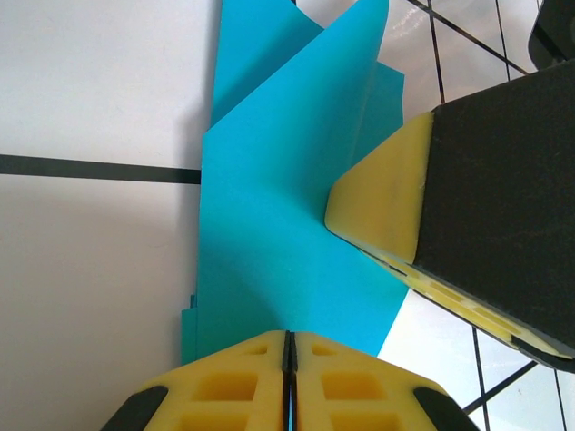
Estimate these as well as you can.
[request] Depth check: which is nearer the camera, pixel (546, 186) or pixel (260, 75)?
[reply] Pixel (546, 186)
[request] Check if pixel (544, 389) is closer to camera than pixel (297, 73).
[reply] No
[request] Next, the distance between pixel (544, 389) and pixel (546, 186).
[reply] Roughly 21.9 cm
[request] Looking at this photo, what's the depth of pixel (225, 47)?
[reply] Roughly 10.6 cm
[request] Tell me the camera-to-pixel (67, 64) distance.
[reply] Roughly 8.0 cm
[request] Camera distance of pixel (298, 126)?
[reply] Roughly 11.1 cm
